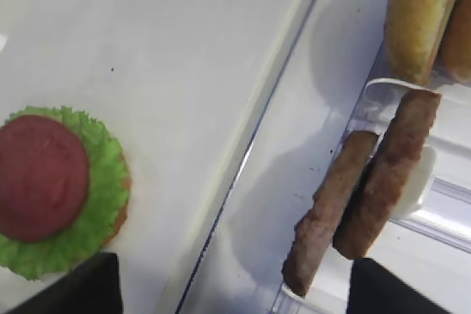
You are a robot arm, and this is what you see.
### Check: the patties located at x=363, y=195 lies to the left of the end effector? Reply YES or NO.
NO

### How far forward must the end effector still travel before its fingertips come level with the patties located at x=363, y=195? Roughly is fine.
approx. 59 millimeters

